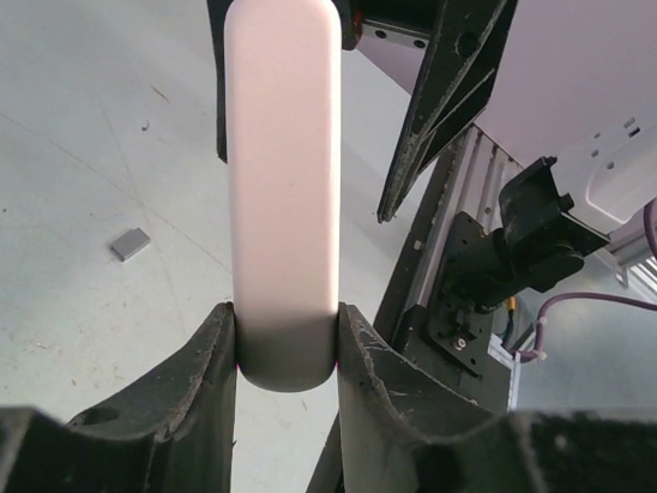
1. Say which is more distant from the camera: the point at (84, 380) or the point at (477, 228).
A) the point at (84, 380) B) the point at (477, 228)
B
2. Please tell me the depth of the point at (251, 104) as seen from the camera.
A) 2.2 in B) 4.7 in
B
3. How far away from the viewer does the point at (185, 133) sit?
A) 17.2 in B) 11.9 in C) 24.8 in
A
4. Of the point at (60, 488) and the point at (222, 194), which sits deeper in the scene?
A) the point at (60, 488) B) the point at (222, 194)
B
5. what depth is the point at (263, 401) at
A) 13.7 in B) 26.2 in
A
